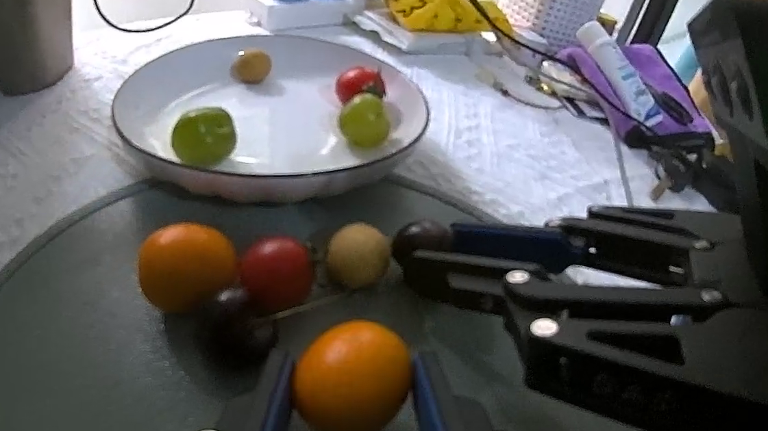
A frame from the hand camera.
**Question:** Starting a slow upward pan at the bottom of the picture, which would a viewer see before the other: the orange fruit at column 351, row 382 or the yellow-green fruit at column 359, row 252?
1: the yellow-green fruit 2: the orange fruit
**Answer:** 2

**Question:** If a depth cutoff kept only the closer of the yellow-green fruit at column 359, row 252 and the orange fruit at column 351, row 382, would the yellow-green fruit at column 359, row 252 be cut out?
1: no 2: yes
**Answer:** 2

